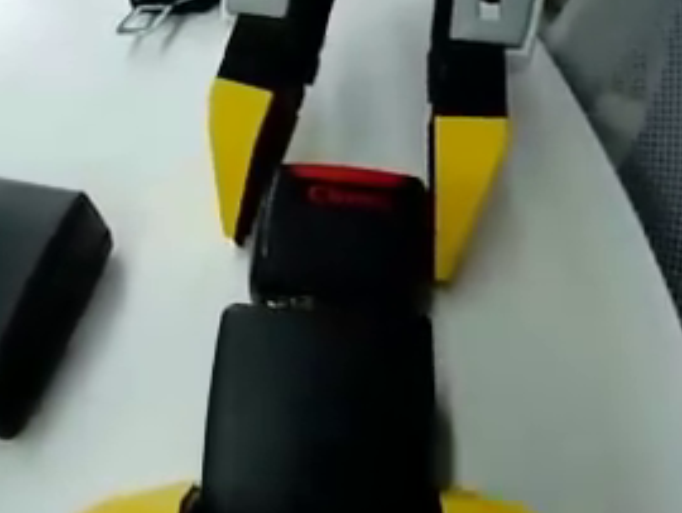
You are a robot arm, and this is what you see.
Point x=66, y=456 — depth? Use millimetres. 127 mm
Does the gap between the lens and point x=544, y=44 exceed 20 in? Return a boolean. false
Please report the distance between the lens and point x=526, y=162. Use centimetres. 20.3 cm
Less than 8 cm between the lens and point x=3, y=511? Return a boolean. false
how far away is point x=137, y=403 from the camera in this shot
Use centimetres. 13.8 cm
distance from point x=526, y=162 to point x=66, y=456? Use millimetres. 191 mm
